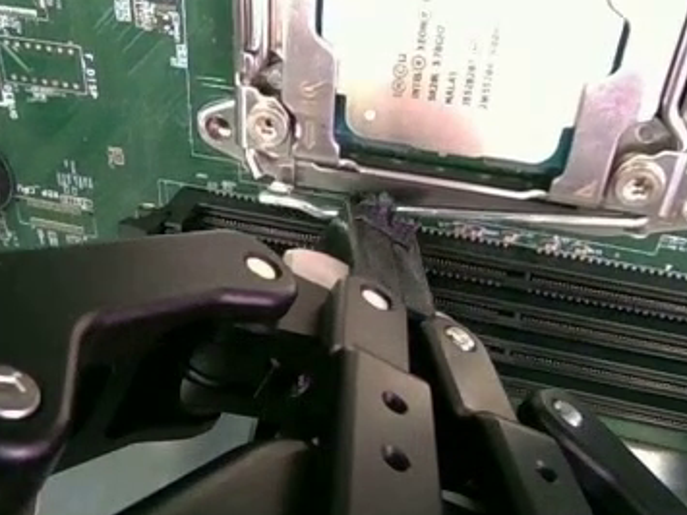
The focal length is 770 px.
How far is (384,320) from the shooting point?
0.113m

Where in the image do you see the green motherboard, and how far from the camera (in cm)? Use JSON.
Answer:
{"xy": [82, 6], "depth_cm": 15.2}

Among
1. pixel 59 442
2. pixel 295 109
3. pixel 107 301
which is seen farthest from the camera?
pixel 295 109

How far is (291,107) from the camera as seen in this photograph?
146 mm

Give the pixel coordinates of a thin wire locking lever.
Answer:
(523,217)

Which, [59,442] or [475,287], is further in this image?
[475,287]

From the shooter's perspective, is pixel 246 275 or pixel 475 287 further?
pixel 475 287

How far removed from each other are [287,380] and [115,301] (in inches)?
1.28

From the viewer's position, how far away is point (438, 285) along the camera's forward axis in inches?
6.45

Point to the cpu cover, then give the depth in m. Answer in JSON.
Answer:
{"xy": [289, 47], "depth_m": 0.139}

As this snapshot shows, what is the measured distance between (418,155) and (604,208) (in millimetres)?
36

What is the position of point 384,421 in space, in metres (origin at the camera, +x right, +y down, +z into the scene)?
(0.005, 0.019, 0.088)

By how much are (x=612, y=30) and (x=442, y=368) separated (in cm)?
6.0

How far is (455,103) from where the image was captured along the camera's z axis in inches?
5.35

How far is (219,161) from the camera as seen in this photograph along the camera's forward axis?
0.538 ft

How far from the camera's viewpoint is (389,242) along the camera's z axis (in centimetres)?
14.0

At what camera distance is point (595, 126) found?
5.25 inches

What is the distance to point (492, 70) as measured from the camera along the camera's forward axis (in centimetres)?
13.1

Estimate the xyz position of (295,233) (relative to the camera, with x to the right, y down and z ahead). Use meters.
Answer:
(-0.011, -0.005, 0.166)

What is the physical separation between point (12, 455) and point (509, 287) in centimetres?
11.6
